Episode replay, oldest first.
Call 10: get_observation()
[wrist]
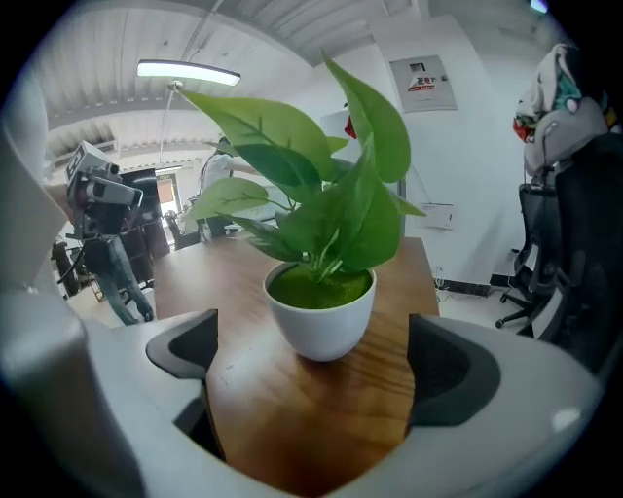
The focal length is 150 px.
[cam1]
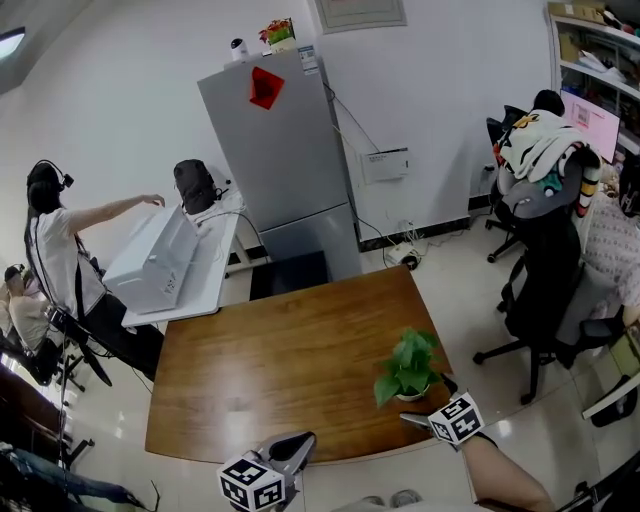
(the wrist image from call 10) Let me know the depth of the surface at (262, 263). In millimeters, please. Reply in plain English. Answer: Depth: 365 millimetres.
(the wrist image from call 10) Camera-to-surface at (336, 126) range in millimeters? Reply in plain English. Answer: Somewhere near 871 millimetres.
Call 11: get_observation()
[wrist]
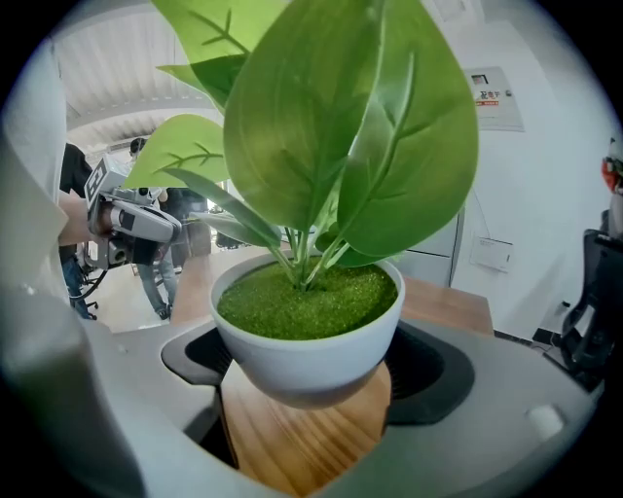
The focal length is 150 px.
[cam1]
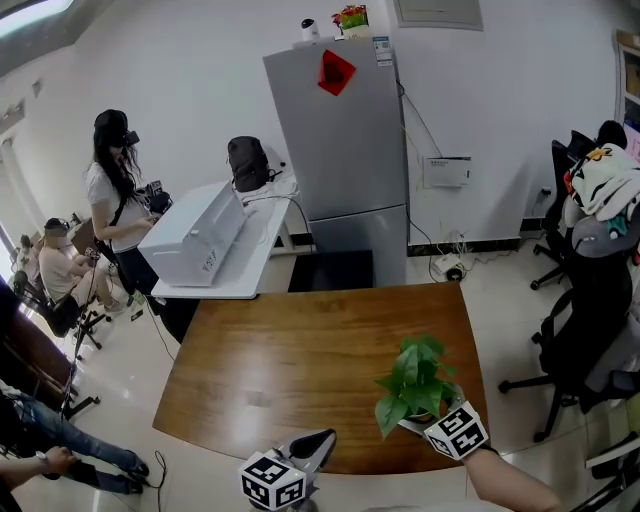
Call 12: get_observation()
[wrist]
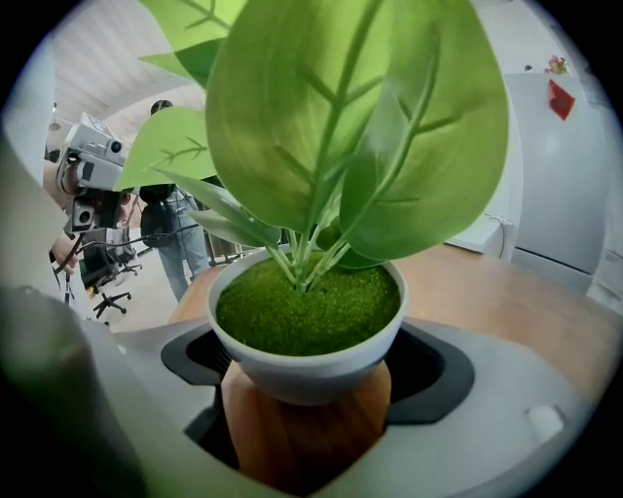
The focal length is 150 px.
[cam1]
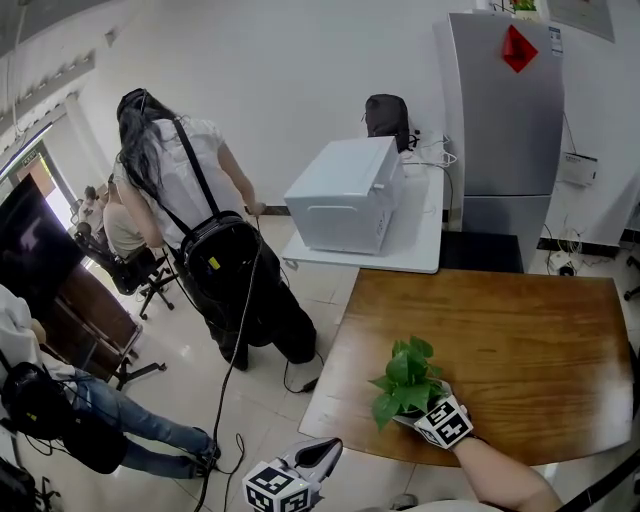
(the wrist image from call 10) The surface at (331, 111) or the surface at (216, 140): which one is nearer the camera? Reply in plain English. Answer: The surface at (331, 111) is in front.
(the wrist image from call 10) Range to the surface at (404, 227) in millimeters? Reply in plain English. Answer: 1139 millimetres from the camera.
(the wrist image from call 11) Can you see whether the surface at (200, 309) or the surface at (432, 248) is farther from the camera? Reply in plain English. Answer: Farther: the surface at (432, 248)
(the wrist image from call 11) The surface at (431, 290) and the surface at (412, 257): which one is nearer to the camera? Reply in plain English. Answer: The surface at (431, 290), I think.
